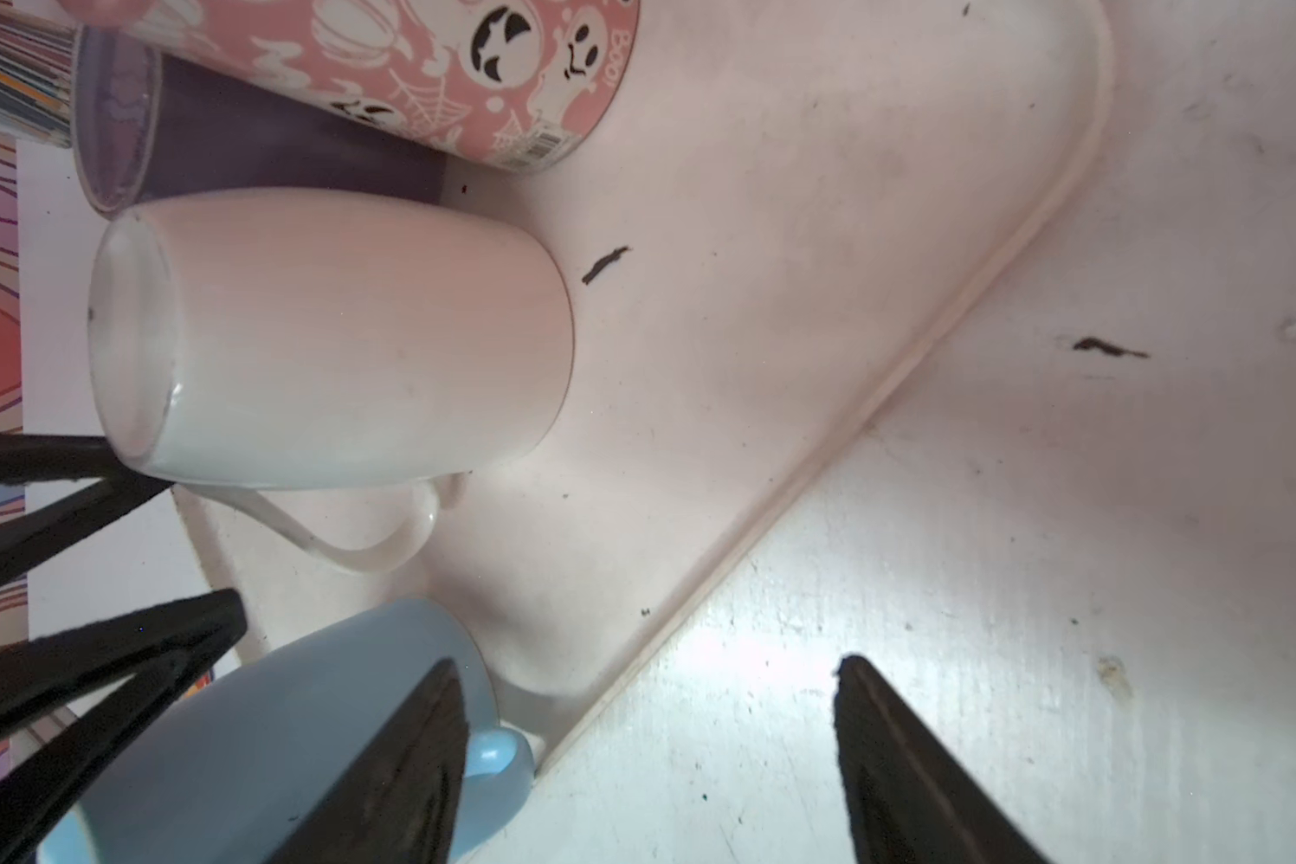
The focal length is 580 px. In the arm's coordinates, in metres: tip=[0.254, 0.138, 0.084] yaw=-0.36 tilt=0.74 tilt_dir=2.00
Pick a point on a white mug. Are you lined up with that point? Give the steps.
White mug: pixel (329, 340)
Going straight down, the gripper lands at: (779, 566)
Gap right in the image ≈ -0.077 m
Gap up in the image ≈ 0.055 m
Image right, in the arm's axes = (cos(yaw), sin(yaw)) = (cos(-0.36), sin(-0.36)) = (0.936, -0.352)
Image up, in the arm's axes = (-sin(yaw), cos(yaw)) = (0.352, 0.936)
Move = gap right × image right + gap up × image up = -0.077 × (0.936, -0.352) + 0.055 × (0.352, 0.936) = (-0.053, 0.079) m
Goal = tip + move = (0.254, 0.138) + (-0.053, 0.079) = (0.201, 0.217) m
Length of the move = √((-0.053)² + 0.079²) = 0.095 m
Lined up (within 0.02 m)? 0.095 ≥ 0.02, so no
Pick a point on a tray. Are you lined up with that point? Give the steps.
Tray: pixel (842, 141)
Going straight down, the gripper lands at: (779, 566)
Gap right in the image ≈ 0.019 m
Gap up in the image ≈ 0.102 m
Image right, in the arm's axes = (cos(yaw), sin(yaw)) = (cos(-0.36), sin(-0.36)) = (0.936, -0.352)
Image up, in the arm's axes = (-sin(yaw), cos(yaw)) = (0.352, 0.936)
Move = gap right × image right + gap up × image up = 0.019 × (0.936, -0.352) + 0.102 × (0.352, 0.936) = (0.054, 0.089) m
Goal = tip + move = (0.254, 0.138) + (0.054, 0.089) = (0.308, 0.227) m
Length of the move = √(0.054² + 0.089²) = 0.104 m
Lined up (within 0.02 m)? 0.104 ≥ 0.02, so no
